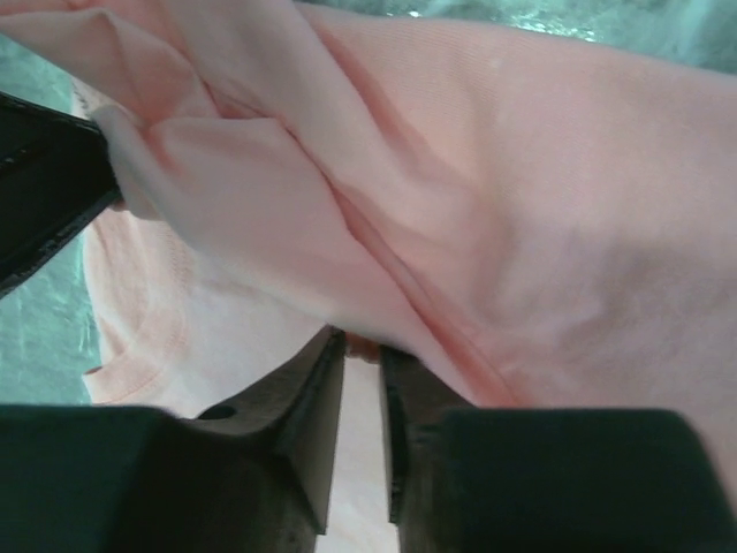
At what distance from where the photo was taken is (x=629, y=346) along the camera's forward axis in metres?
0.116

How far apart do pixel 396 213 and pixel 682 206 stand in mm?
67

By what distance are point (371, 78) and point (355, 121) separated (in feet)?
0.043

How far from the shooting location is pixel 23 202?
0.120 meters

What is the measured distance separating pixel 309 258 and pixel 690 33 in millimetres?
101

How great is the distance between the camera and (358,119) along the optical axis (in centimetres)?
11.5

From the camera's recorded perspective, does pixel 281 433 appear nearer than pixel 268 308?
Yes

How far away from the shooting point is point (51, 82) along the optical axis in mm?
198

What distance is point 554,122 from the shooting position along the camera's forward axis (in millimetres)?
106

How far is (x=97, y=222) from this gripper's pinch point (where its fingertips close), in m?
0.135

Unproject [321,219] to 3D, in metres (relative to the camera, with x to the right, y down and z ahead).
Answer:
(-0.016, -0.016, 0.131)

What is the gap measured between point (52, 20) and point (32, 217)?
0.063m

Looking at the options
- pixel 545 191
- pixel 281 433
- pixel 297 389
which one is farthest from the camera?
pixel 545 191

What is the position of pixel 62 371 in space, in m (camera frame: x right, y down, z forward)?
(-0.217, 0.067, 0.309)

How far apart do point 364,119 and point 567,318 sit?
75mm

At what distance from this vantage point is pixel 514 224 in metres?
0.116

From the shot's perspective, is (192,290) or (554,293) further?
(192,290)

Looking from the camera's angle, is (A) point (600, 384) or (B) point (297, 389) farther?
(A) point (600, 384)

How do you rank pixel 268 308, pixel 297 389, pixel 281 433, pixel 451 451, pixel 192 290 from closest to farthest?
pixel 451 451
pixel 281 433
pixel 297 389
pixel 268 308
pixel 192 290

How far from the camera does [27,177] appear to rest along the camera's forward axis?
0.122 meters

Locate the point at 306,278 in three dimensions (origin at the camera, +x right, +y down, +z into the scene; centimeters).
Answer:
(-2.0, 0.1, 12.9)

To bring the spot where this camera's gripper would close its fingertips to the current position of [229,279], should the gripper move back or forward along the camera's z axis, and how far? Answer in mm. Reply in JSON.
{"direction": "forward", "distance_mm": 35}

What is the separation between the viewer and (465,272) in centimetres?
12.4

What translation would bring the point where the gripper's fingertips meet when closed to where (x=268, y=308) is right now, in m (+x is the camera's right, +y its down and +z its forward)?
(-0.038, -0.005, 0.029)

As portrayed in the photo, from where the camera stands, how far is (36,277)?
0.277 metres

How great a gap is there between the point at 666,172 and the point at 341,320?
8.8 centimetres

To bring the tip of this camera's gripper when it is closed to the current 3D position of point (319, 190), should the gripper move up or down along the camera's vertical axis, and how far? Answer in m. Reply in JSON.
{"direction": "up", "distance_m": 0.043}
